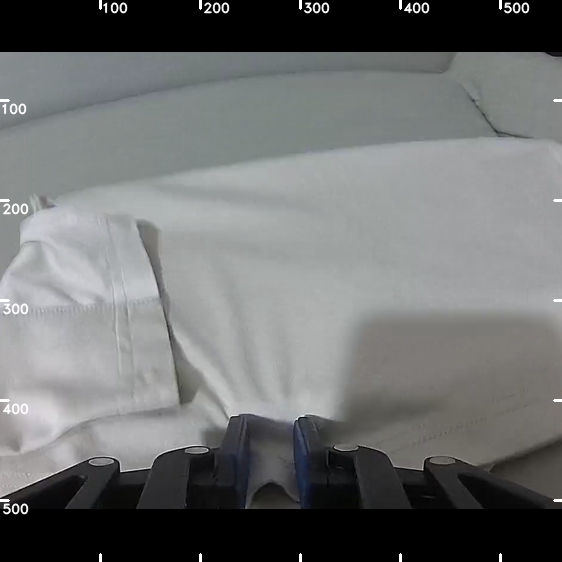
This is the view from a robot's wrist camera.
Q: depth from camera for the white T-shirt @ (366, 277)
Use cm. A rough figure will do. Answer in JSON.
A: {"result_cm": 22}
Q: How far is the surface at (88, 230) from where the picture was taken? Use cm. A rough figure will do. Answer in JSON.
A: {"result_cm": 25}
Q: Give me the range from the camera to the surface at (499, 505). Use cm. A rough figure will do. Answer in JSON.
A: {"result_cm": 7}
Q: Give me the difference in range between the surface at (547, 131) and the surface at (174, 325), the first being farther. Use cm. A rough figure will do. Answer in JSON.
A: {"result_cm": 16}
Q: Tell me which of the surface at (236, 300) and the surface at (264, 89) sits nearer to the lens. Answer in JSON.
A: {"result": "surface at (236, 300)"}
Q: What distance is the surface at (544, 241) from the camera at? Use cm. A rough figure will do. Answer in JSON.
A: {"result_cm": 25}
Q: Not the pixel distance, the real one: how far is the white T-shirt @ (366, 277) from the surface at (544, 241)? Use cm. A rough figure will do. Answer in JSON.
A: {"result_cm": 13}
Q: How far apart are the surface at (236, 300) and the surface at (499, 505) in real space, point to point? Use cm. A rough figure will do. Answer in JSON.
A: {"result_cm": 16}
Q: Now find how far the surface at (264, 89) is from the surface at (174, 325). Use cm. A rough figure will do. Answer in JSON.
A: {"result_cm": 33}
